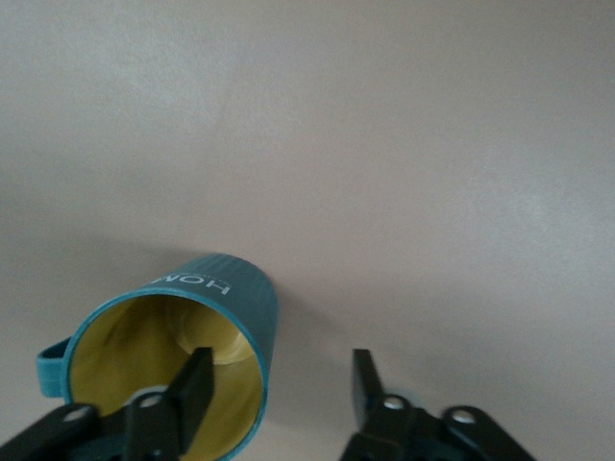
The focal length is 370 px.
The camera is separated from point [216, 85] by 23 cm.
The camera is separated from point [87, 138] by 23 cm.
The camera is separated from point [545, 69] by 22 cm.
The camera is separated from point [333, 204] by 23 cm.
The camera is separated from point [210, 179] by 23 cm.
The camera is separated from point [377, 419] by 11 cm.
